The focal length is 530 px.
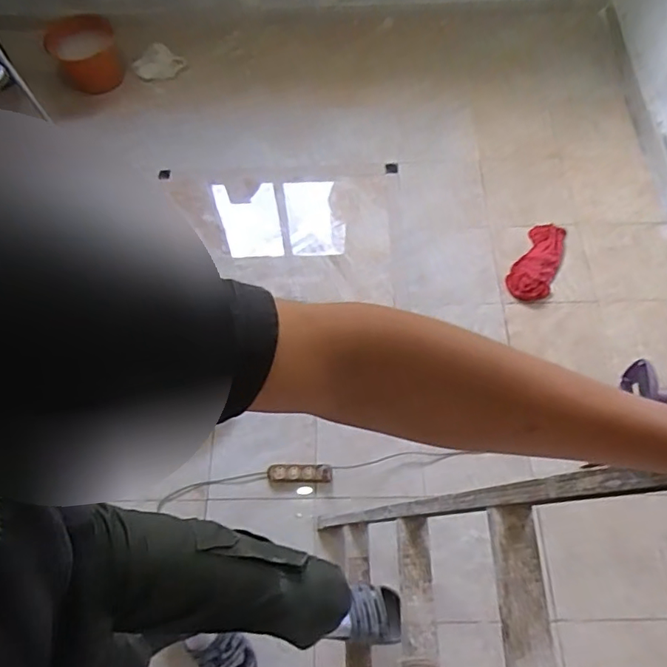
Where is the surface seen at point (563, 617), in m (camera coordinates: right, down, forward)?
(0.553, 0.681, 1.265)

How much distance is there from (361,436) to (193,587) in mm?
846

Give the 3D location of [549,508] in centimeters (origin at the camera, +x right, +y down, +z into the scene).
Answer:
(56.6, 45.9, 138.2)

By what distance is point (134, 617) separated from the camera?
59.2 centimetres

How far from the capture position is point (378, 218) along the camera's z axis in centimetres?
179.6

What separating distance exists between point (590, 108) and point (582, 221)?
18.97 inches

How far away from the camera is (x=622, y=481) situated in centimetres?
46.7

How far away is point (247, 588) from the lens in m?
0.63

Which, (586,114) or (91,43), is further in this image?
(91,43)

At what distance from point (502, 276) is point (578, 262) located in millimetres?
247

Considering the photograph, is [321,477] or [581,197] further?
[581,197]

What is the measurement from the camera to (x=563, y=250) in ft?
5.42

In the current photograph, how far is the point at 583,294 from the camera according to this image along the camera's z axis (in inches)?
63.06

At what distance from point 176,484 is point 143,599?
0.87 metres

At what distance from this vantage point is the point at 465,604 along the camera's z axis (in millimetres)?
1299

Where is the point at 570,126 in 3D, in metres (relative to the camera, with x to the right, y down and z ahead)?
(0.825, -0.722, 1.834)

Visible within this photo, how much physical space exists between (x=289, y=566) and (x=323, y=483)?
0.75 meters

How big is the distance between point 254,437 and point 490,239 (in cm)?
95.6

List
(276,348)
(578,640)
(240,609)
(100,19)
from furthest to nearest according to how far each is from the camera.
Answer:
(100,19), (578,640), (240,609), (276,348)

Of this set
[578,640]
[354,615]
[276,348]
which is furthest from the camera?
[578,640]

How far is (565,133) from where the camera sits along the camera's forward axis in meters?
1.83

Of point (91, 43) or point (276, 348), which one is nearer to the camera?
point (276, 348)

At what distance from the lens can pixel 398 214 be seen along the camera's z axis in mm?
1791
